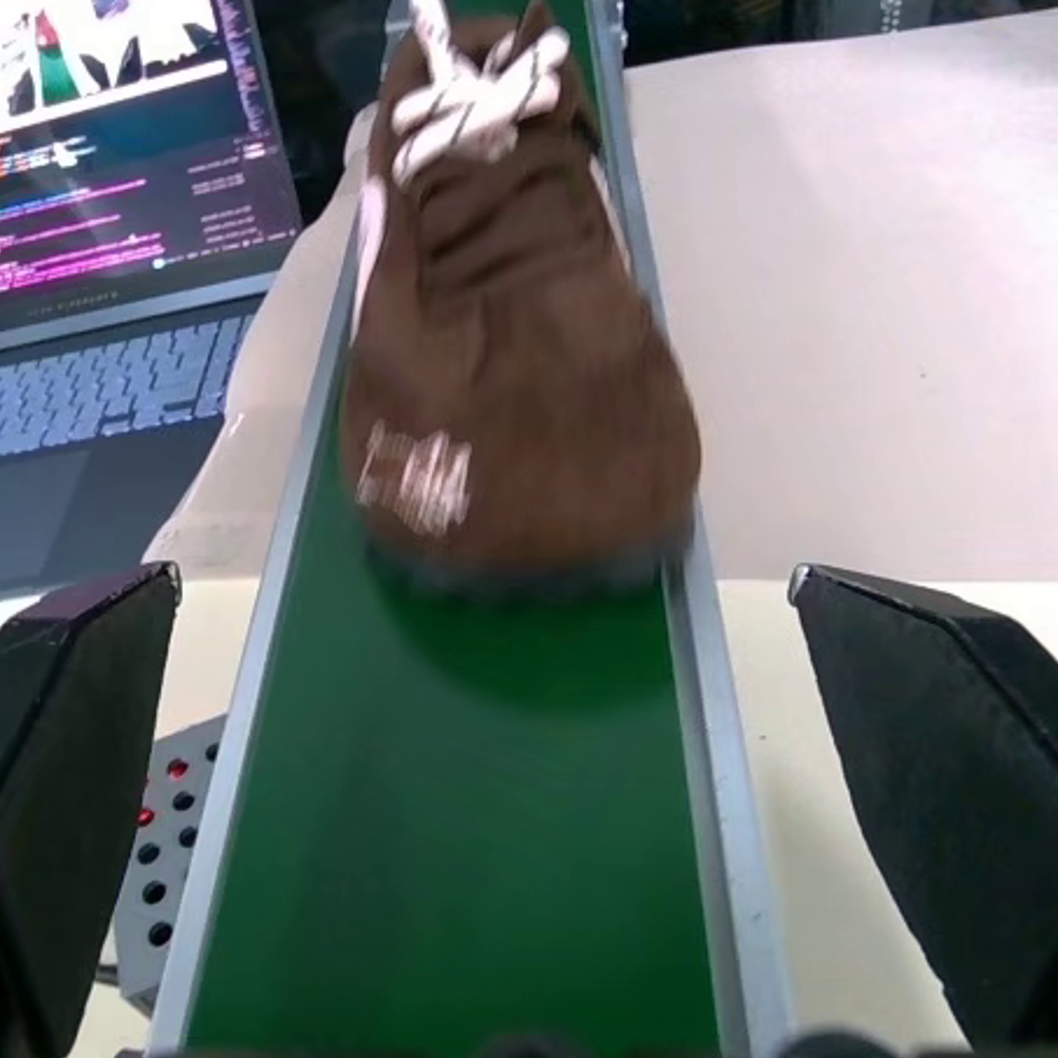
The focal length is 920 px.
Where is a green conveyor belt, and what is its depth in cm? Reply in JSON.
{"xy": [550, 862], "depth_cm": 12.2}
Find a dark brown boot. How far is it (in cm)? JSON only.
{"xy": [519, 433], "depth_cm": 14.5}
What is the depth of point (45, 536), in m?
0.442
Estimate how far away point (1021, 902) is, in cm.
6.8
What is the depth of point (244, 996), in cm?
11.8
